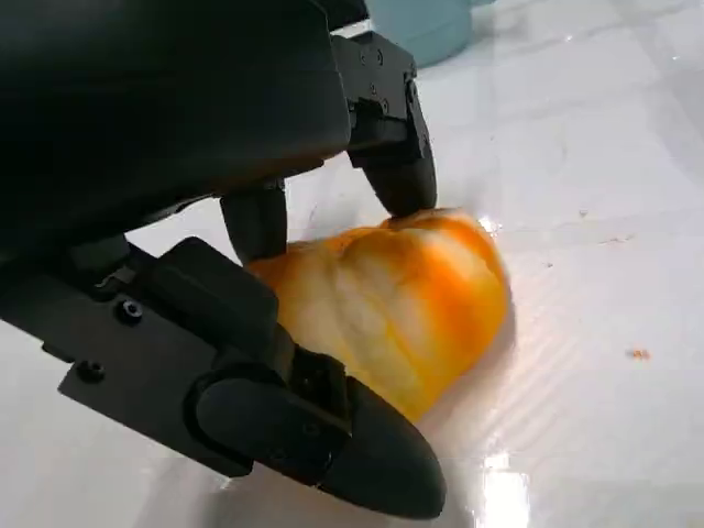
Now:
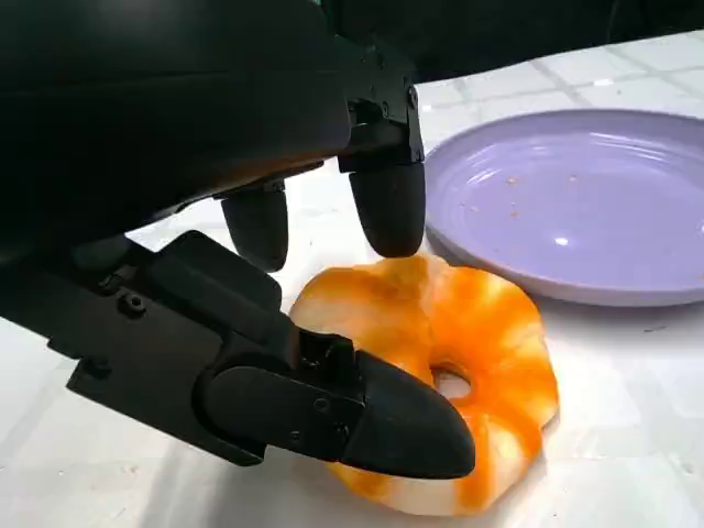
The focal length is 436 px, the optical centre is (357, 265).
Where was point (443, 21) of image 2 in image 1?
out of view
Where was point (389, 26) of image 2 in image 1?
out of view
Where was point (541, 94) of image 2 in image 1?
out of view
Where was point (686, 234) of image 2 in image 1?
out of view
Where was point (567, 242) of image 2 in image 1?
out of view
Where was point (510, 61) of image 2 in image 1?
out of view
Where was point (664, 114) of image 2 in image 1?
out of view
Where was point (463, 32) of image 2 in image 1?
out of view
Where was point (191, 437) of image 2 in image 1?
on the gripper
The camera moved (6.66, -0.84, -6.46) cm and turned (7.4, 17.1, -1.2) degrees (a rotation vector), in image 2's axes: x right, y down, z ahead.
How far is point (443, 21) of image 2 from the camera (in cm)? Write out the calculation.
In image 1: out of view, so can't triangulate
Estimated depth ~ 68.1 cm
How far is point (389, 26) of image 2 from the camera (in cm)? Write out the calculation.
In image 1: out of view, so can't triangulate
Estimated depth ~ 68.9 cm
